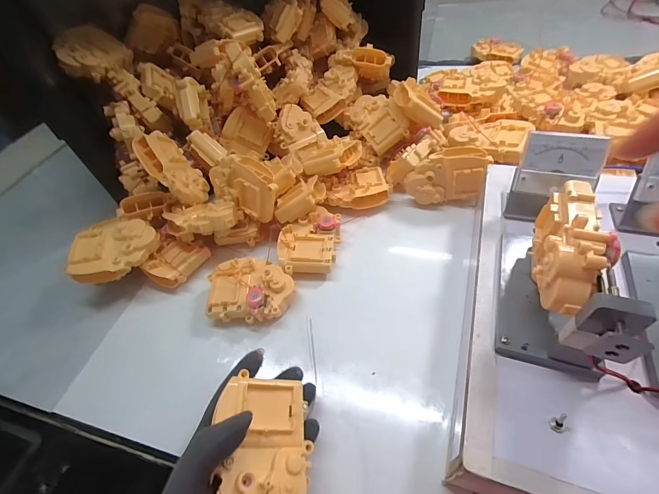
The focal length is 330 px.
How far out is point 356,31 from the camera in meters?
0.580

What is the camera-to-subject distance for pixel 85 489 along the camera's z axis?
39.9 cm

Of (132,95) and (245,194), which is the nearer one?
(245,194)

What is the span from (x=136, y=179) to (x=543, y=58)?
2.411 ft

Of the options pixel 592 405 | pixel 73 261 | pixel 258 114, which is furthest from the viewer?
pixel 258 114

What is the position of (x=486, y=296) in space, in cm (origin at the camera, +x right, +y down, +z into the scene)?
(13.5, 4.2, 28.5)

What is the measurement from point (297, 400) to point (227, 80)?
40.0 cm

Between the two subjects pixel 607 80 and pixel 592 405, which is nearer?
pixel 592 405

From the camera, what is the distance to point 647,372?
23.1 cm

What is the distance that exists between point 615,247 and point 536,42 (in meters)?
0.847

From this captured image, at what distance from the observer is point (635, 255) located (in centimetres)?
28.3

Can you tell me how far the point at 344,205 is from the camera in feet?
1.458

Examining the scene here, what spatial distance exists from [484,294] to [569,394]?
3.55 inches

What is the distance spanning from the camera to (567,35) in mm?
790

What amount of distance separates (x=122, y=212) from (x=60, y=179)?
0.736m

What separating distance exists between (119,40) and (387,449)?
618 millimetres

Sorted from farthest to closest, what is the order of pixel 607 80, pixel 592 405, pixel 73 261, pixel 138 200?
pixel 607 80 → pixel 138 200 → pixel 73 261 → pixel 592 405

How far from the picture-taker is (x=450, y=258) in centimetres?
39.9

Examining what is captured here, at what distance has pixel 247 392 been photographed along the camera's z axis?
0.254 metres

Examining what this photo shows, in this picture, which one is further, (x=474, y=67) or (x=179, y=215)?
(x=474, y=67)

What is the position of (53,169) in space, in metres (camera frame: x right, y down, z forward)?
(-0.727, -0.204, 0.874)

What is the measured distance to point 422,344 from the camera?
335 mm

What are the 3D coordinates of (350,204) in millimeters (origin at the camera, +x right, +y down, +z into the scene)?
(28, -56, 444)
